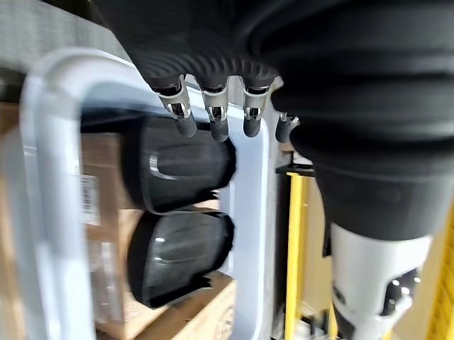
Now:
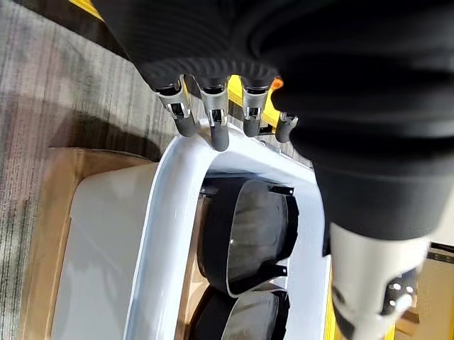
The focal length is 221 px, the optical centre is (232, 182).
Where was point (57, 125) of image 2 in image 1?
out of view
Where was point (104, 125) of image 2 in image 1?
[18, 77]
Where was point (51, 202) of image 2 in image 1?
out of view
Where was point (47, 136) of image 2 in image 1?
out of view
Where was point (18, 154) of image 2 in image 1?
out of view
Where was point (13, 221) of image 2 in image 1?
out of view
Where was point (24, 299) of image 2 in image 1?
out of view
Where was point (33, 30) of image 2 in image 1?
out of view
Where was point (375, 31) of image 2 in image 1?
on the gripper
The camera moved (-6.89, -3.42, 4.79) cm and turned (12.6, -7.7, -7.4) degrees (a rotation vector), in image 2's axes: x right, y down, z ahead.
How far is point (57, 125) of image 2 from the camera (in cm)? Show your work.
In image 1: out of view, so can't triangulate
Estimated depth: about 52.9 cm
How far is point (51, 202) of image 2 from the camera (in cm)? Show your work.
In image 1: out of view, so can't triangulate
Estimated depth: about 42.7 cm
